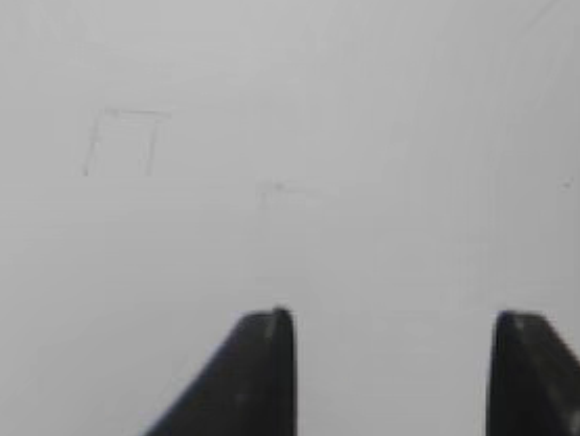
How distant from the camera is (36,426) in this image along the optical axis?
38.9cm

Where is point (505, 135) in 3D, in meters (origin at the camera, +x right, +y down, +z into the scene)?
(0.103, -0.039, 0.481)

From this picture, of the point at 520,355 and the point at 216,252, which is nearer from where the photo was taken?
the point at 520,355

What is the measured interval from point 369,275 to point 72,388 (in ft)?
0.406

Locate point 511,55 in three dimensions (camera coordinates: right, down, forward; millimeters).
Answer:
(114, -83, 516)

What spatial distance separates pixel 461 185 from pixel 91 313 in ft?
0.554

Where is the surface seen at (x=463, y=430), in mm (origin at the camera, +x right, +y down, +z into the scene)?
(65, 79, 391)

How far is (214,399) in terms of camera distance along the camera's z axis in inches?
3.81

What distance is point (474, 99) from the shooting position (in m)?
0.495

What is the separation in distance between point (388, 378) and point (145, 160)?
0.488ft

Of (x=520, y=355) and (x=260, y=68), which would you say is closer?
(x=520, y=355)

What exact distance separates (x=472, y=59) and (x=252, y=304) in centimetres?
18.2

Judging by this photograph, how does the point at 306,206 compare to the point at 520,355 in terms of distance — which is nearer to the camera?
the point at 520,355

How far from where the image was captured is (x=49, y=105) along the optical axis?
484 millimetres

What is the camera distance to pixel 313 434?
389 millimetres

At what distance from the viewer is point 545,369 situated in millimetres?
102

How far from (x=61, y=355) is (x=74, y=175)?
0.088 meters

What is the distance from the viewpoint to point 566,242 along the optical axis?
0.444 meters

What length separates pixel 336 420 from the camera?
0.392 metres

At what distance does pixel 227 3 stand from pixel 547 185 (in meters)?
0.193

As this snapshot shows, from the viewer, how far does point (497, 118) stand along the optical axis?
0.488 metres
